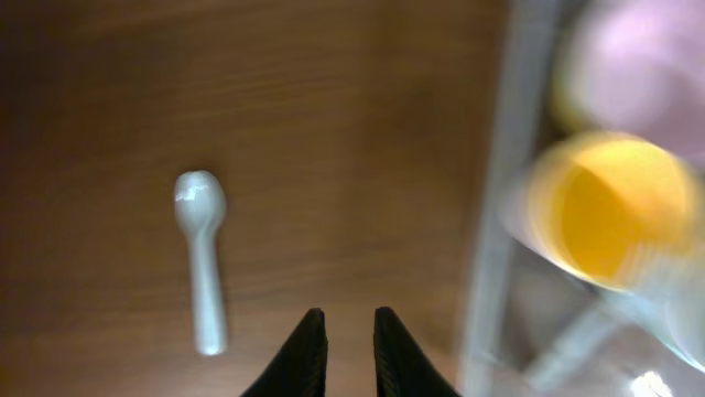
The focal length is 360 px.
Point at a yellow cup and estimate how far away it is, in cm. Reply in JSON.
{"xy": [613, 193], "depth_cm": 19.6}
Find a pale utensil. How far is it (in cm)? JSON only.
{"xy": [199, 197], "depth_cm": 32.2}
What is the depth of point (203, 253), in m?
0.321
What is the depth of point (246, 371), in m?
0.315
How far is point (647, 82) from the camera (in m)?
0.276
